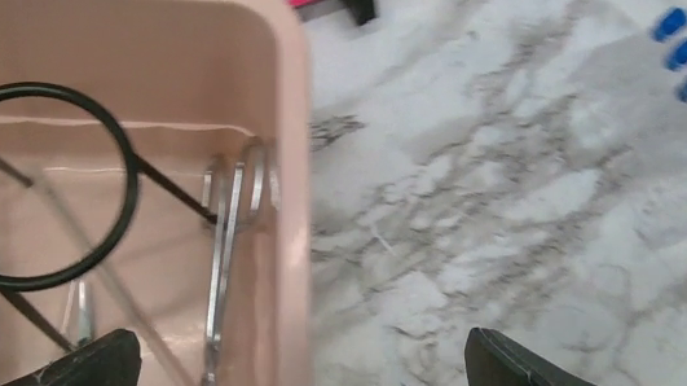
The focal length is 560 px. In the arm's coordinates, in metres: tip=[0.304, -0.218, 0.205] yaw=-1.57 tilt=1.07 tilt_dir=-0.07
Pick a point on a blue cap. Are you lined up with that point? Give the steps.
Blue cap: pixel (672, 23)
Going straight down, the gripper lands at: (293, 351)
Error right in the picture: about 0.210 m
Error up in the picture: about 0.182 m
Picture right, in the arm's axes = (cos(yaw), sin(yaw)) = (cos(-1.57), sin(-1.57)) = (0.001, -1.000)
Picture up, in the arm's axes = (-sin(yaw), cos(yaw)) = (1.000, 0.001)
Move = error right * picture right + error up * picture up = 0.210 * (0.001, -1.000) + 0.182 * (1.000, 0.001) = (0.182, -0.210) m
Target = tip + move = (0.304, -0.218) + (0.182, -0.210) = (0.486, -0.428) m
Length of the move = sqrt(0.182^2 + (-0.210)^2) = 0.278 m
Lined up (within 0.02 m)? 0.278 >= 0.02, so no
